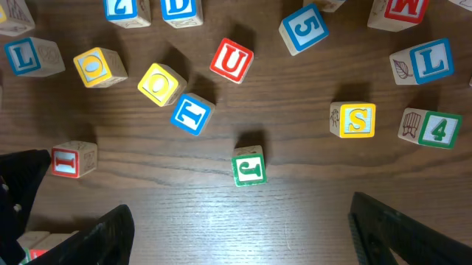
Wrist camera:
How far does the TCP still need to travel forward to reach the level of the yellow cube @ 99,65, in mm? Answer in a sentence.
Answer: The approach depth from the fingertips to the yellow cube @ 99,65 is about 152 mm.
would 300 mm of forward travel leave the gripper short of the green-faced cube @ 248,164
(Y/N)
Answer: N.
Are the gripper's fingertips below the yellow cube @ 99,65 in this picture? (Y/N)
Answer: Y.
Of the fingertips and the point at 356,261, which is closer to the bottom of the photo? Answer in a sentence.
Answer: The point at 356,261 is nearer the bottom of the photo than the fingertips.
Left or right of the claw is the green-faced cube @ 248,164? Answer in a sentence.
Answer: To center on the green-faced cube @ 248,164, the arm must translate right.
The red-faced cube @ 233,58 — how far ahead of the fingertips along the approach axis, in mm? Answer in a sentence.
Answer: Measured along the approach axis, the fingertips are short of the red-faced cube @ 233,58 by 144 mm.
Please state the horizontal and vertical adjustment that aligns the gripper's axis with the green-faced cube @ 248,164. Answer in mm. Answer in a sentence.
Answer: To line the gripper up with the green-faced cube @ 248,164 in its own frame, it should move 13 mm to the right and 50 mm down.
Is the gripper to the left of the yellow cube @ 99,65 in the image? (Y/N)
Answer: N.
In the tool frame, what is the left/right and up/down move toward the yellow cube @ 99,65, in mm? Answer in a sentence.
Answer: The in-plane displacement from the gripper axis to the yellow cube @ 99,65 amounts to 125 mm to the left and 36 mm up.
